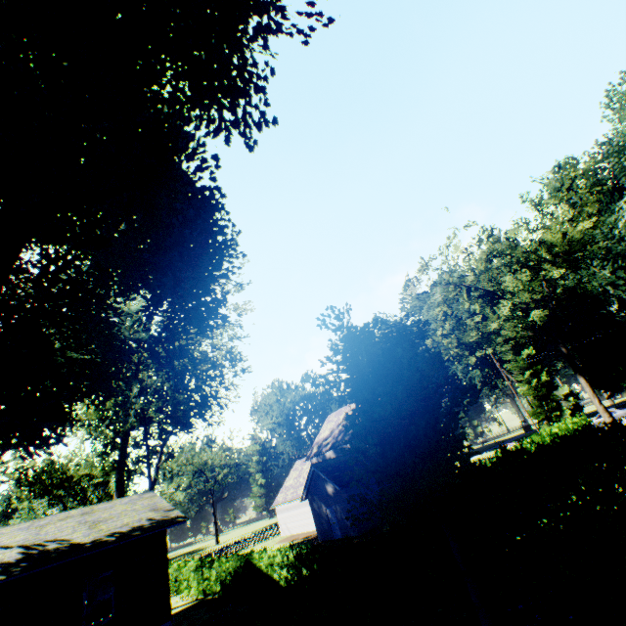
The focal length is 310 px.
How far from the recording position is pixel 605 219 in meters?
42.5

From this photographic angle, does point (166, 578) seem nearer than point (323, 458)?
Yes

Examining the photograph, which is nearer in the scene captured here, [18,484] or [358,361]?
[358,361]

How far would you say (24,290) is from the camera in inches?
550

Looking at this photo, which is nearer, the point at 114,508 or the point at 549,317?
the point at 114,508

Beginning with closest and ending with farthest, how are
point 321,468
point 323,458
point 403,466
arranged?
point 403,466 → point 321,468 → point 323,458

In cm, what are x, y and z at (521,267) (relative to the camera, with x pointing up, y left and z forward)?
(362, -1662, 2491)

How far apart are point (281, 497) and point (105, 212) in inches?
1572

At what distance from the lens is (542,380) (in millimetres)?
47531

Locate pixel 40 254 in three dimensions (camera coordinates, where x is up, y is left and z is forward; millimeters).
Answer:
(2590, 12123, 13930)

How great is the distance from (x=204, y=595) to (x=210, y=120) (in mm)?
27288

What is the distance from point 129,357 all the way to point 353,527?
795 inches

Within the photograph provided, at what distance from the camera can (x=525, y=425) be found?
76.3 meters

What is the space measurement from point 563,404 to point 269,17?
5817cm

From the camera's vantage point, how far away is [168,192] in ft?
38.3

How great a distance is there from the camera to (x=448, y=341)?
6188 centimetres

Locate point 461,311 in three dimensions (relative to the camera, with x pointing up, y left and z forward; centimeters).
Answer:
(30, -3006, 6350)

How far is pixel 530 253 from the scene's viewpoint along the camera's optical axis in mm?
26219

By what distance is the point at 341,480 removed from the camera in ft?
82.6

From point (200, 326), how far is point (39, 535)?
11.5 m

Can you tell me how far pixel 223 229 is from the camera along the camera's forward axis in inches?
650

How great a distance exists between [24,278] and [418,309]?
71696 mm

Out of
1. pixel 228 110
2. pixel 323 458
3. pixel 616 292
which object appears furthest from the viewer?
pixel 616 292
